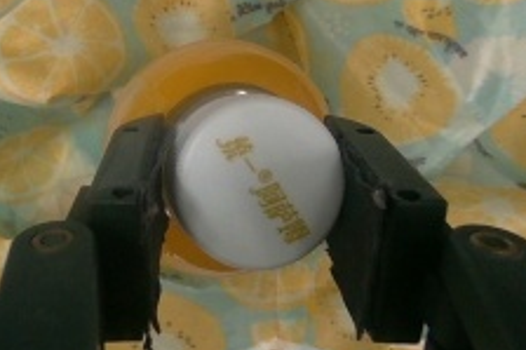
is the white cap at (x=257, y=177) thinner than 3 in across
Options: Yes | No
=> Yes
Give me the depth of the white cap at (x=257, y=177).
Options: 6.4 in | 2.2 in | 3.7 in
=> 3.7 in
